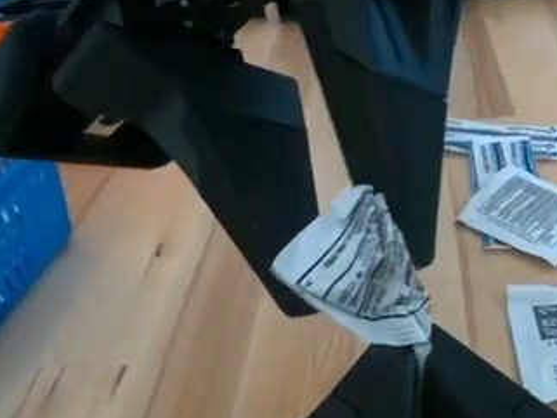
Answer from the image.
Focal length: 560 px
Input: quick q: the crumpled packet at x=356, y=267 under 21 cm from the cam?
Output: Yes.
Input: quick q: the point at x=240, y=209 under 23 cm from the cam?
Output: Yes.
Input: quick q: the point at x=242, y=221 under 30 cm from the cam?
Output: Yes.
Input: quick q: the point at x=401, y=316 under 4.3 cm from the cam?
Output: No.
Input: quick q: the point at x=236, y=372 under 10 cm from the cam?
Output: No.
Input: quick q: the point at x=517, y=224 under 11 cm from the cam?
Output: No.
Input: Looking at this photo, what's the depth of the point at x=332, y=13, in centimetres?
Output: ~11.1 cm.
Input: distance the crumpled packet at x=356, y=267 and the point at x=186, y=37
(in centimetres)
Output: ~8.5 cm.
